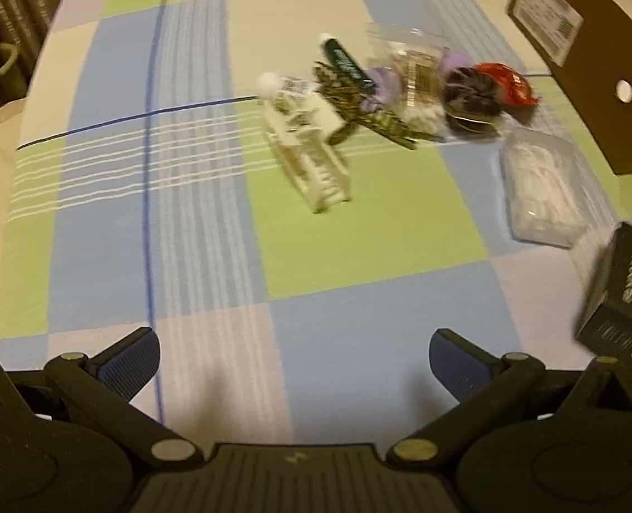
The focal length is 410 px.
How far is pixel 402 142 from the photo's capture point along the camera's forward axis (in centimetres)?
28.7

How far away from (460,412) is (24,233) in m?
0.293

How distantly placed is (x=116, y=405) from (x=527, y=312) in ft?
0.780

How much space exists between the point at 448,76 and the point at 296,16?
0.165m

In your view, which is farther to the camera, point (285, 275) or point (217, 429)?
point (285, 275)

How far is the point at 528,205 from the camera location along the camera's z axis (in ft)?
0.806

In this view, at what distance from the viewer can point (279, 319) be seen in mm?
229

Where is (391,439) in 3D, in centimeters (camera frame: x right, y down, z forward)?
(4.0, 9.7, 20.2)

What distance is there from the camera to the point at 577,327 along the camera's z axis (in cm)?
23.2

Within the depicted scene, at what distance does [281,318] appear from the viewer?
229mm

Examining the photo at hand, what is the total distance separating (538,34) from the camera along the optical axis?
336 millimetres

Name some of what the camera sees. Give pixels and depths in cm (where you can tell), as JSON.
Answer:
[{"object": "red packet", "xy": [515, 86], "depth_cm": 29.0}, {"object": "green tube", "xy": [348, 64], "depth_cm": 30.2}, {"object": "tablecloth", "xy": [191, 239], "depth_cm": 24.7}, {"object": "clear plastic case", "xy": [542, 188]}, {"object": "white packet", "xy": [303, 138], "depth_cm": 23.7}]

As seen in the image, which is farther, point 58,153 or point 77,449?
point 58,153

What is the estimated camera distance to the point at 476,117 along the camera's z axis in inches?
10.60

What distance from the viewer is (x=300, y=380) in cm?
21.5

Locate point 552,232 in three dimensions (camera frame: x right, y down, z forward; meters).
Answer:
(0.158, -0.014, 0.244)

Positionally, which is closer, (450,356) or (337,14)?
(450,356)

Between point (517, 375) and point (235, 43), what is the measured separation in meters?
0.344
